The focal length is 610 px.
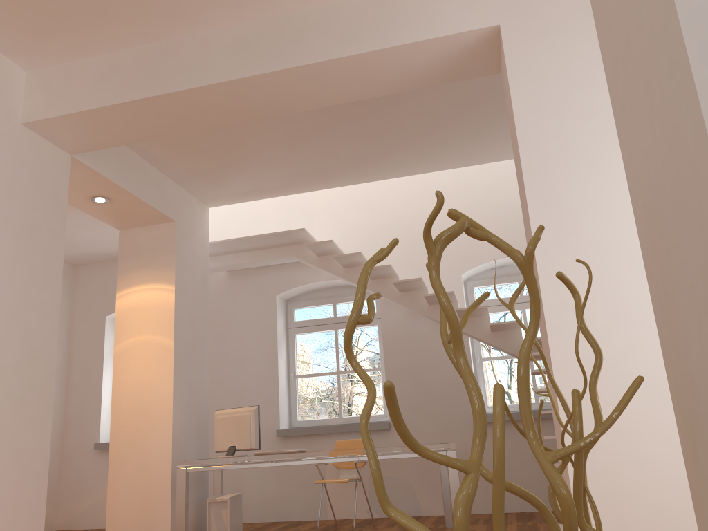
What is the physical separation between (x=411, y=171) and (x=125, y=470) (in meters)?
3.89

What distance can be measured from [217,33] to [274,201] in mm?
4136

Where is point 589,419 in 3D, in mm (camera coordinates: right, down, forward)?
(1077, 704, 2805)

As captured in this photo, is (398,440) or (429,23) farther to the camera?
(398,440)

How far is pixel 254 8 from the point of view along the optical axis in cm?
376

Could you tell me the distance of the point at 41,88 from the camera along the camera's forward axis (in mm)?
4144

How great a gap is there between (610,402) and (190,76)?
3049 millimetres

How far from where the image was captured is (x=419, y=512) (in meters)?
6.59

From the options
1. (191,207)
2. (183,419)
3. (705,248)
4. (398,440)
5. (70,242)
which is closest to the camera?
(705,248)

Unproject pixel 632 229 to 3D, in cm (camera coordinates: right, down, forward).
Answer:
(135, -18, 297)

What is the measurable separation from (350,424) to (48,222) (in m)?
3.99

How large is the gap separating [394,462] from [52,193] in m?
4.46

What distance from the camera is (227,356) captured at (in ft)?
24.9

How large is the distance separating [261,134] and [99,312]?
14.1ft

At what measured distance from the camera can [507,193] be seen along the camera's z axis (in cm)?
726

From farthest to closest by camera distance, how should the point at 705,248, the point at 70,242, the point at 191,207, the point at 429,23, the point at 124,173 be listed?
the point at 70,242, the point at 191,207, the point at 124,173, the point at 429,23, the point at 705,248

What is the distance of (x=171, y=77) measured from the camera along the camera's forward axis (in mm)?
3898

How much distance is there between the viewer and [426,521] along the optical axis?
20.1 feet

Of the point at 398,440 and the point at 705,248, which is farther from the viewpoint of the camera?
the point at 398,440

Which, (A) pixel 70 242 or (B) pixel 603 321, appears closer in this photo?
(B) pixel 603 321

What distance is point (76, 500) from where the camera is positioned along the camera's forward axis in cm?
758

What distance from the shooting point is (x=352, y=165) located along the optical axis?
19.6 ft

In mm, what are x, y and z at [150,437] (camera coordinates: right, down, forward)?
(-1824, 1539, 5492)
